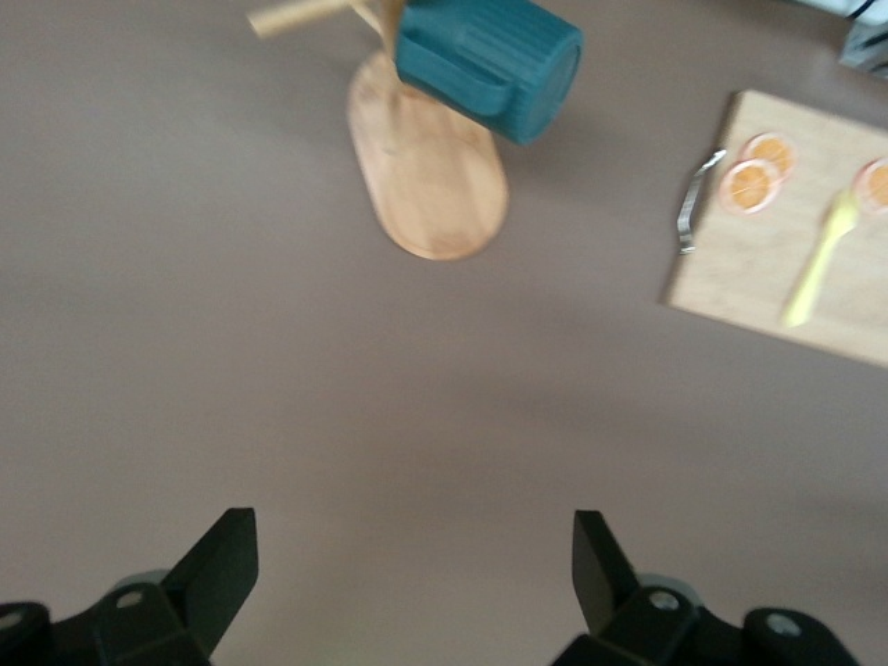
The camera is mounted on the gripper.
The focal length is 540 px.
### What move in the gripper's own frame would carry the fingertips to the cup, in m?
0.038 m to the right, 0.211 m up and 0.166 m forward

